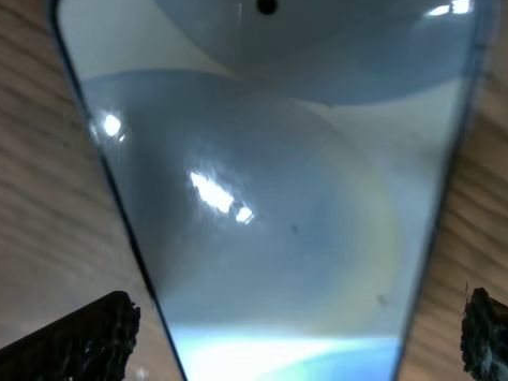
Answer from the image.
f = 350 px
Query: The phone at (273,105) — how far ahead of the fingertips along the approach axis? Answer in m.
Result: 0.005 m.
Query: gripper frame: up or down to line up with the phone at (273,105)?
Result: Up.
